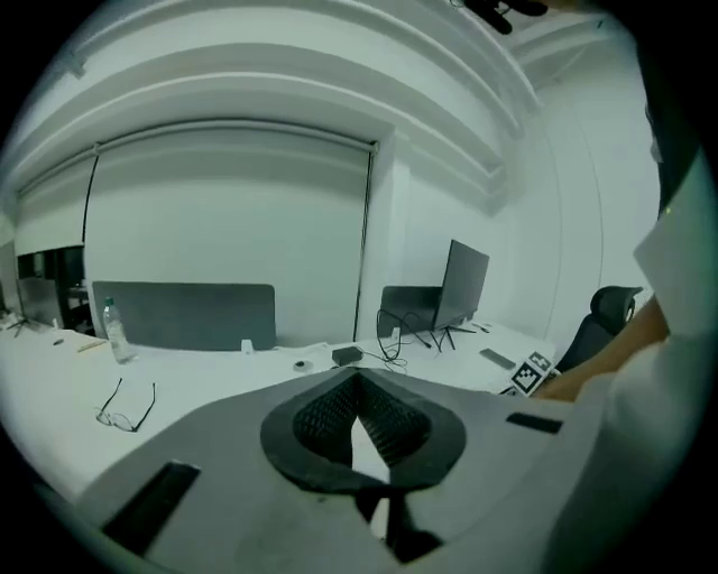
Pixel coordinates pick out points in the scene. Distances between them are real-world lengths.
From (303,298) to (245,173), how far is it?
2.277 feet

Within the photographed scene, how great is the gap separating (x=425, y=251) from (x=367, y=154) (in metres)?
0.663

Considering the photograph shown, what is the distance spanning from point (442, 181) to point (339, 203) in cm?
63.6

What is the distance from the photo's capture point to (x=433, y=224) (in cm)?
87.2

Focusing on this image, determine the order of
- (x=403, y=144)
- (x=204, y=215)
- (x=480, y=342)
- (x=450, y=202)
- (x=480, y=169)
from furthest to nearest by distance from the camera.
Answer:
(x=480, y=169) > (x=450, y=202) > (x=480, y=342) > (x=403, y=144) > (x=204, y=215)

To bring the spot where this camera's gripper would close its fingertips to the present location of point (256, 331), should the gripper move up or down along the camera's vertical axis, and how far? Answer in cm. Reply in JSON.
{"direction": "down", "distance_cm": 10.8}

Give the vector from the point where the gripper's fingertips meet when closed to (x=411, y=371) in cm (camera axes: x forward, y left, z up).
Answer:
(43.0, -18.2, -25.1)

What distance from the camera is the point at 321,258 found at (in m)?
0.857

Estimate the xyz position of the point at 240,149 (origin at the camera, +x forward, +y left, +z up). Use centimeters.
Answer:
(58.9, 56.5, 66.0)

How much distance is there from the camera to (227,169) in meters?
0.589

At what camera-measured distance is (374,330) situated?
2.722 ft

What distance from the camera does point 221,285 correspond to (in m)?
0.461

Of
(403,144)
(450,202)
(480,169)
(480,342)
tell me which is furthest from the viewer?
(480,169)

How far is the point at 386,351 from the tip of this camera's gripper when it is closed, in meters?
0.612

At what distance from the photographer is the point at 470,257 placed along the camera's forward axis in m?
0.711

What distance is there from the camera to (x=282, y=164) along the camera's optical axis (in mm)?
687

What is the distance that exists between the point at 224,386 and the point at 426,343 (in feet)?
2.562

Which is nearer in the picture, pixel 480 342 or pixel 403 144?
pixel 403 144

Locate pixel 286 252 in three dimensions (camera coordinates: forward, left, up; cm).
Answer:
(78.4, 34.4, 15.9)

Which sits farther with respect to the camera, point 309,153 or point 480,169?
point 480,169

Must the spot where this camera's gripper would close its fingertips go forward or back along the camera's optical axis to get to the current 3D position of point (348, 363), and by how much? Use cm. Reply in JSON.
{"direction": "forward", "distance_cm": 39.3}

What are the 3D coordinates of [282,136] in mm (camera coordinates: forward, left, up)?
(649, 380, 758)

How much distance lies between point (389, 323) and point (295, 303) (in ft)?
1.590

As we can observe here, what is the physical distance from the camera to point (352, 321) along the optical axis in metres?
0.994

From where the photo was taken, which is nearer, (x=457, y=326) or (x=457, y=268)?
(x=457, y=268)

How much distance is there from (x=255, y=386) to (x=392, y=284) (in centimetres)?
66.4

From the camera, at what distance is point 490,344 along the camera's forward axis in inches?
29.20
